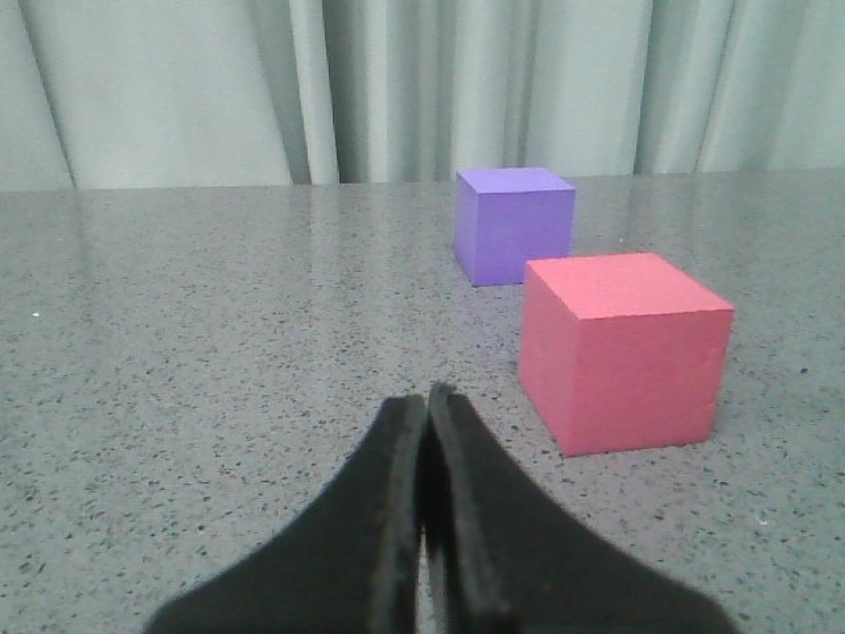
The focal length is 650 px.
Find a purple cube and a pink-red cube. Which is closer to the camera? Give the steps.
Purple cube: pixel (514, 222), depth ≈ 38.9 cm
Pink-red cube: pixel (623, 349), depth ≈ 23.5 cm
Depths: 23.5 < 38.9
Answer: pink-red cube
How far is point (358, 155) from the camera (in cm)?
66.5
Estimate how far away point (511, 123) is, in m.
0.68
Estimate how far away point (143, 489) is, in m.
0.23
